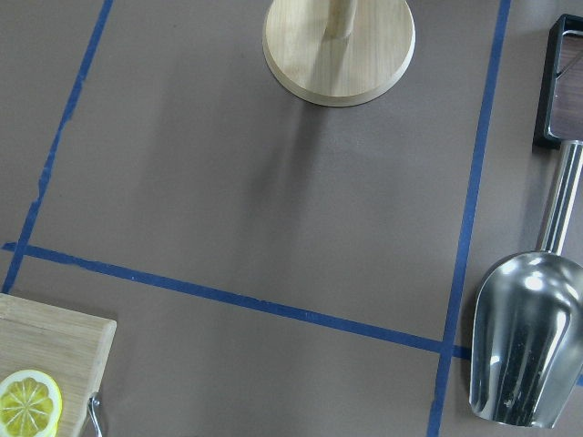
Looking through the camera, pixel (490, 340) is about thirty-five centimetres away.
The depth at pixel (328, 144) is forty centimetres.
Looking through the camera, pixel (63, 366) is about thirty-six centimetres away.
Seen from the camera, pixel (412, 33) lies at a depth of forty-one centimetres.
The distance from the camera to pixel (52, 152) comes out to forty-one centimetres.
The distance between the lens and pixel (377, 85) is forty centimetres.
